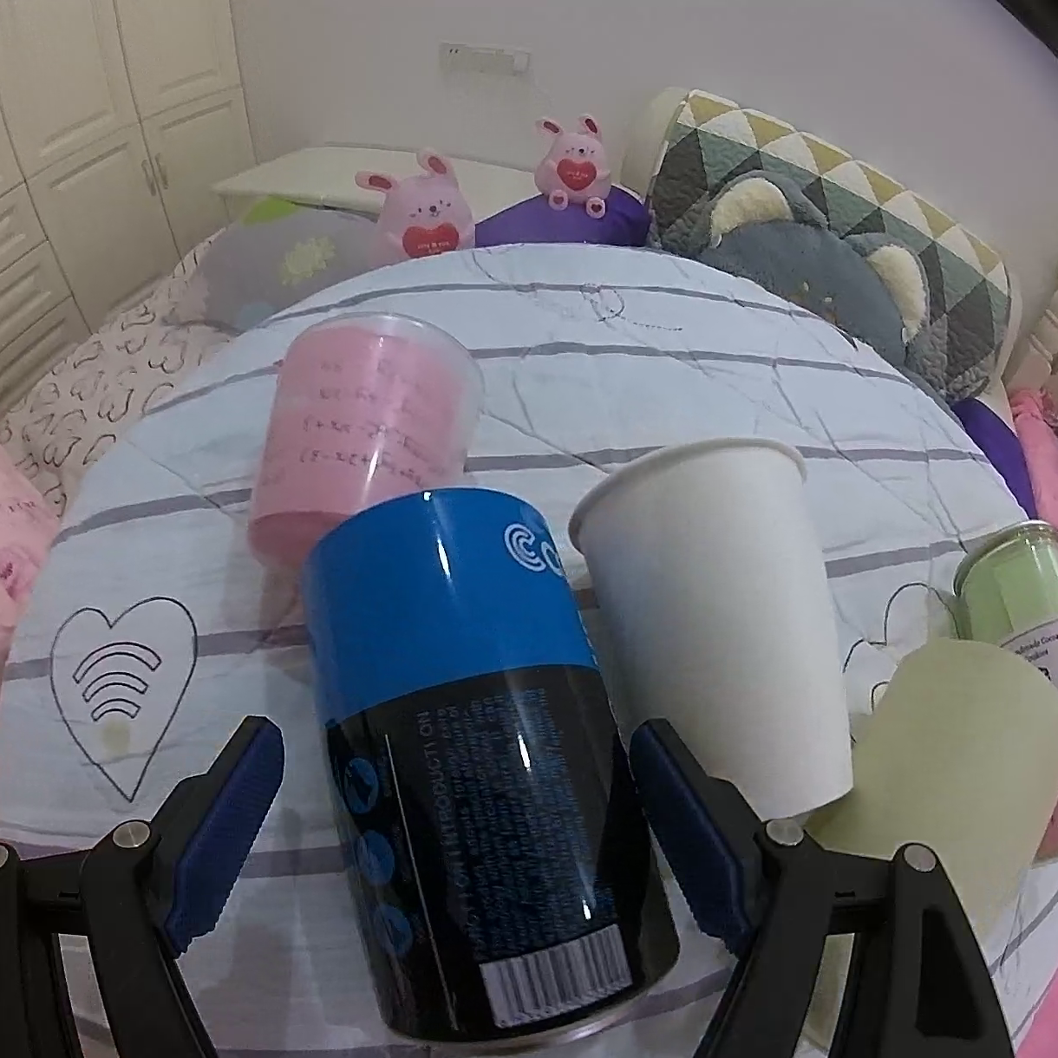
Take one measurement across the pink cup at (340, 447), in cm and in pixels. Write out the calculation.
True size ≈ 5.8 cm
Endpoints: (266, 431), (462, 476)
Size in pixels = sqrt((462 - 266)^2 + (476 - 431)^2) = 201 px
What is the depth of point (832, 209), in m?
0.513
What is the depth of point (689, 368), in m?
0.226
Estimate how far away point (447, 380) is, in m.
0.149
